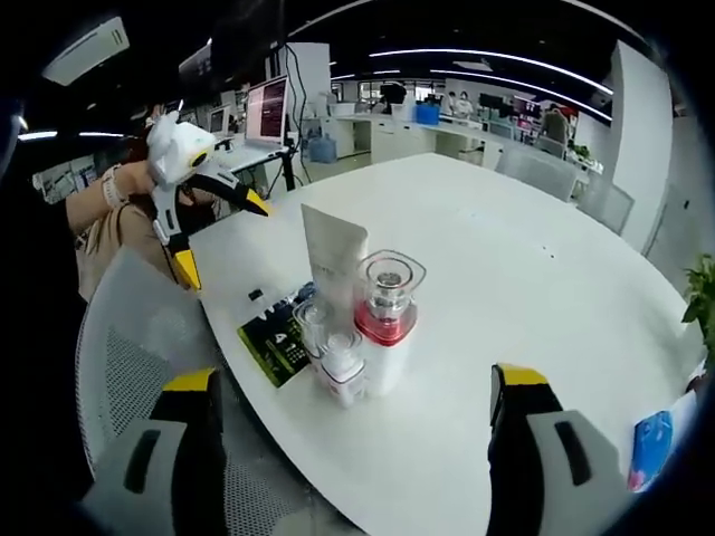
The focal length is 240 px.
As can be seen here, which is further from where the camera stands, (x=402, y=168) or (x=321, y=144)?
(x=321, y=144)

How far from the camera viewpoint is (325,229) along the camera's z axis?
153 millimetres

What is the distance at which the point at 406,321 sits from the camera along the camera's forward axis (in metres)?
0.15

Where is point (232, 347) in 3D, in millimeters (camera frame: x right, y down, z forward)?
(-165, 109, 273)

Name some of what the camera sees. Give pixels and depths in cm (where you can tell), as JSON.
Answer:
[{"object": "small white bottle", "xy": [342, 376], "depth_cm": 16.4}, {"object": "mesh chair", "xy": [123, 335]}, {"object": "small clear jar", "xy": [312, 323]}, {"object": "blue packet", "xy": [654, 441]}, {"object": "green-and-black sachet pack", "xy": [276, 340], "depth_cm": 28.3}, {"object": "tall white tube", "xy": [335, 261], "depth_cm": 15.9}]

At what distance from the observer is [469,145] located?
3.61 metres

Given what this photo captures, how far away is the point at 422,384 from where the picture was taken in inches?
9.18

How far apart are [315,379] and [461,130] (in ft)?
10.05

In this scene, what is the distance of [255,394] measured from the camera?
0.22 metres

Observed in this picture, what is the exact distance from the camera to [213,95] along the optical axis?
3287 millimetres

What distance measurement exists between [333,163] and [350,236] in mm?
3682

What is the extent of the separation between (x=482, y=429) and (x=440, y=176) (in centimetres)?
78.1

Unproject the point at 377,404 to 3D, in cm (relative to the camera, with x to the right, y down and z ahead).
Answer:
(2.3, 14.6, 21.8)

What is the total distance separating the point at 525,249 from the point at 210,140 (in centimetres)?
58.9

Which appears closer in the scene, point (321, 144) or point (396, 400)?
point (396, 400)

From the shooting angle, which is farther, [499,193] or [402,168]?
[402,168]

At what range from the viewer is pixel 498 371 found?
8.7 cm

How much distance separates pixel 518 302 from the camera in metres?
0.31
